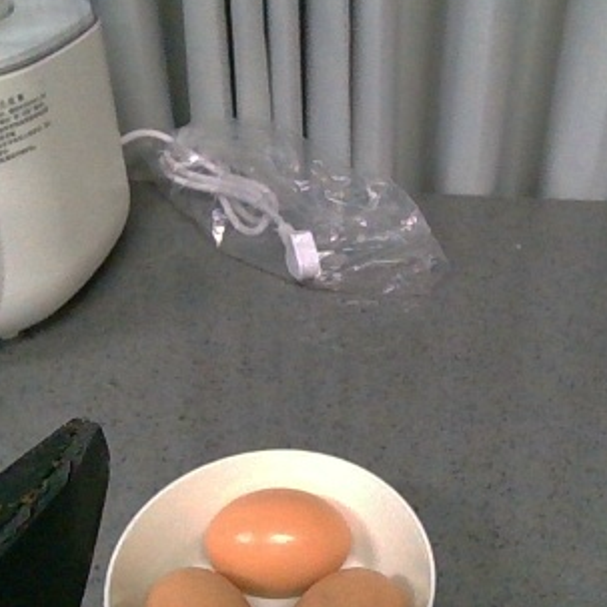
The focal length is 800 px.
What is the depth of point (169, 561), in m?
0.308
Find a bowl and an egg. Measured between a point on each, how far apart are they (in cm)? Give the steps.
Bowl: pixel (161, 541), depth ≈ 30.7 cm
Egg: pixel (277, 537), depth ≈ 30.5 cm
Gap across the image ≈ 4.5 cm
Depth gap = 30.7 − 30.5 = 0.2 cm
Straight-line distance = √(gap across the image² + depth gap²) = √(4.5² + 0.2²) = 4.5 cm
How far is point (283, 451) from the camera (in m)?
0.337
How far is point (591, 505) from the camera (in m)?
0.376
